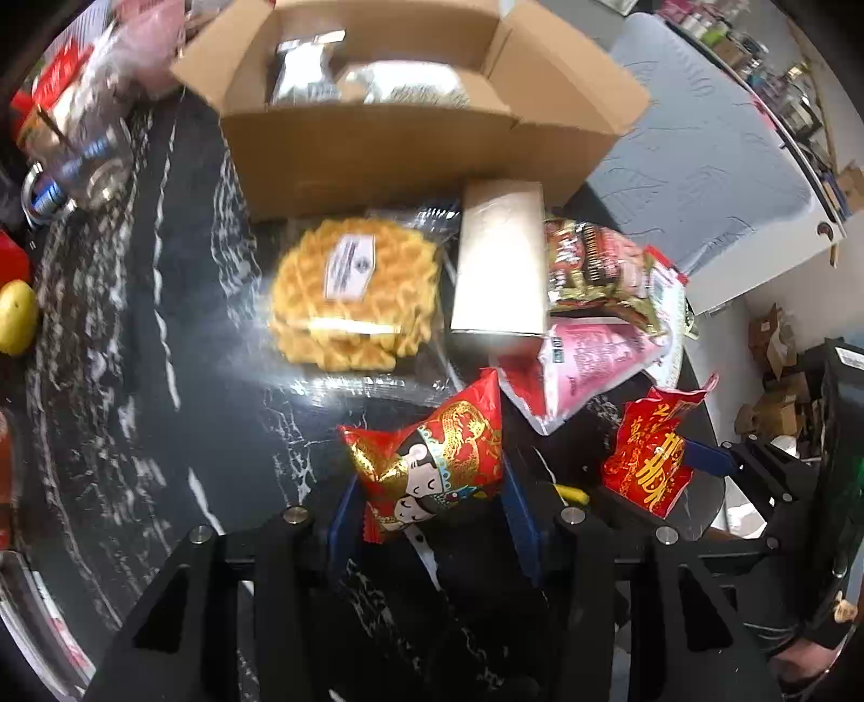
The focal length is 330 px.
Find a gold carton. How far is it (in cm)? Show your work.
Pixel: (499, 270)
Endpoints: (456, 269), (546, 277)
Size in pixels = √((546 − 456)² + (277 − 269)²) = 90 px
True size ≈ 4.4 cm
Depth = focal length × true size ÷ size in pixels = 330 × 4.4 ÷ 90 = 16.1 cm
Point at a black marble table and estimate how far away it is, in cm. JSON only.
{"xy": [162, 378], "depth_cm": 14.4}
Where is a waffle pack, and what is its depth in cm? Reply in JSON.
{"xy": [356, 292], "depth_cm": 13.9}
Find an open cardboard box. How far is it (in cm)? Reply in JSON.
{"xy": [378, 157], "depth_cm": 14.9}
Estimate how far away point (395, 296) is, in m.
0.143
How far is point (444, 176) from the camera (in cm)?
17.6
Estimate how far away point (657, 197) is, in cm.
40.3
